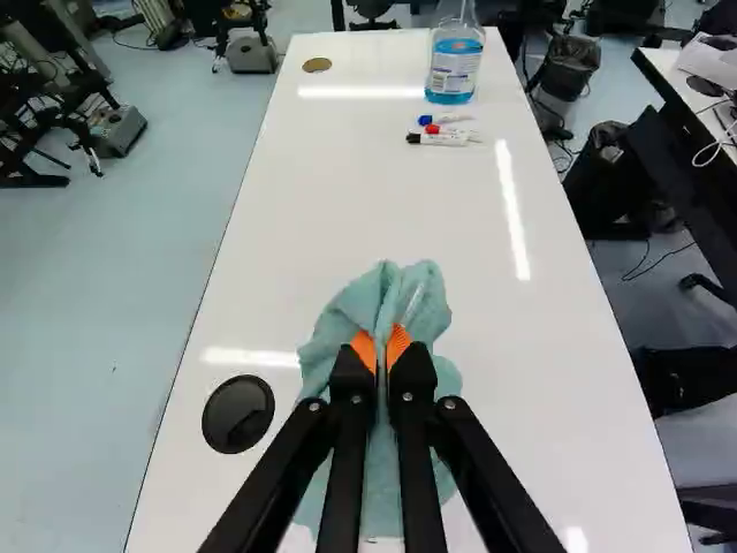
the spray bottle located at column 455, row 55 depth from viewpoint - 0.54 meters
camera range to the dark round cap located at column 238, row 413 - 0.34 meters
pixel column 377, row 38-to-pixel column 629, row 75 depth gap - 1.27 meters
